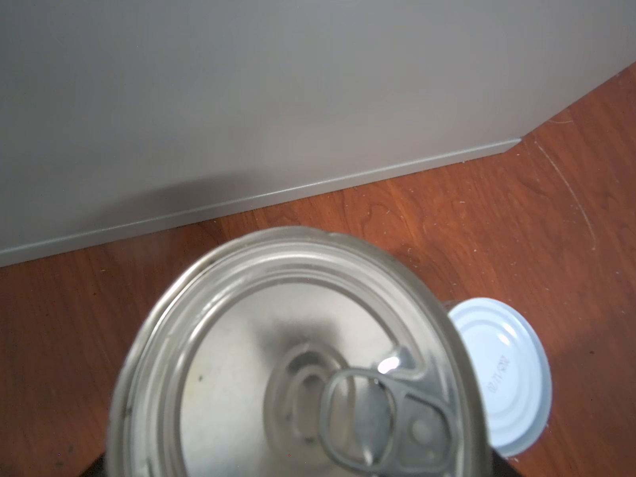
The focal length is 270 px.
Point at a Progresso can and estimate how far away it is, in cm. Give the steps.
Location: (297, 366)
Edge pixels: (129, 351), (466, 351)
Apparent size = 466 - 129 = 337 px
Physical size ≈ 8.2 cm
Depth = focal length × physical size / apparent size = 270 × 8.2 / 337 = 6.6 cm
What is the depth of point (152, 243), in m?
0.188
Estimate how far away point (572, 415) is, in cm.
21.9
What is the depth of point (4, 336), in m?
0.160
